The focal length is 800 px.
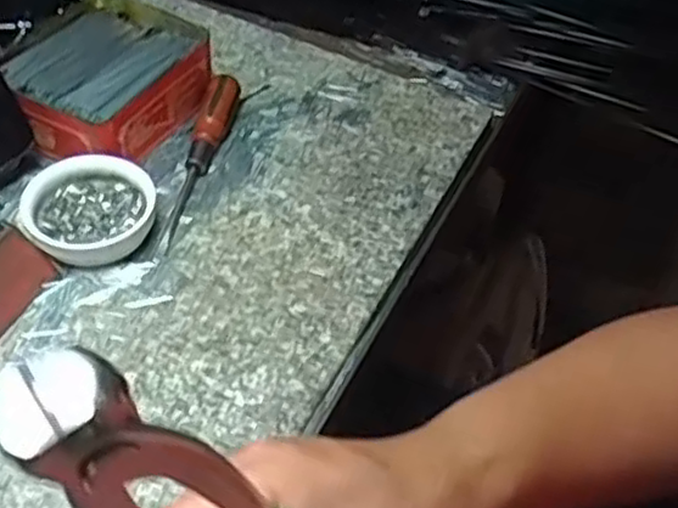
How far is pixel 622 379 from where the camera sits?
36.6 centimetres

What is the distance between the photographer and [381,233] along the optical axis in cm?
49.5

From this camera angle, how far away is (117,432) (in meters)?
0.17

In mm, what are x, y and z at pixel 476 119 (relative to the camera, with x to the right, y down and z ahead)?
(100, -98, 577)

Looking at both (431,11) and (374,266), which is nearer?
(374,266)

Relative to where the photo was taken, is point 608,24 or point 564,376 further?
point 608,24

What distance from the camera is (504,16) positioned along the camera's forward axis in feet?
2.17

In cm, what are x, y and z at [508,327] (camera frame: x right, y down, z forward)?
(21.5, 9.3, 100.7)

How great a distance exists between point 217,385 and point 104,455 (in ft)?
0.82

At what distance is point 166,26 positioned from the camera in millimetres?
568

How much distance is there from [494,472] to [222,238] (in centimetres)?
24.6

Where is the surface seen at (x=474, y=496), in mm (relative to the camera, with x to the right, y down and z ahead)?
(48, 86, 283)

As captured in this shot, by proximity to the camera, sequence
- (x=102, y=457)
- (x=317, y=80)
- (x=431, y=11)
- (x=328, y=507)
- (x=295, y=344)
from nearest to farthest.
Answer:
(x=102, y=457) < (x=328, y=507) < (x=295, y=344) < (x=317, y=80) < (x=431, y=11)

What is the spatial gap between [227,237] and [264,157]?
0.255ft

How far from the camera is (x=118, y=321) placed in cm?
43.6

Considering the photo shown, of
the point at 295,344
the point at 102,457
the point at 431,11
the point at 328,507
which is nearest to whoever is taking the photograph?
the point at 102,457

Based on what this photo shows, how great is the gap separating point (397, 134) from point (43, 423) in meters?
0.44

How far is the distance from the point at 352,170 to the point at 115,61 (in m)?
0.17

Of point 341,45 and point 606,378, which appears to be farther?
point 341,45

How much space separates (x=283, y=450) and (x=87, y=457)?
10.4 cm

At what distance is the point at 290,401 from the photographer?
0.41 meters

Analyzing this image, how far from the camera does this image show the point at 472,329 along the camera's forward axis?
100.4 cm

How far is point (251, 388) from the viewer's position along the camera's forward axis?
1.356ft
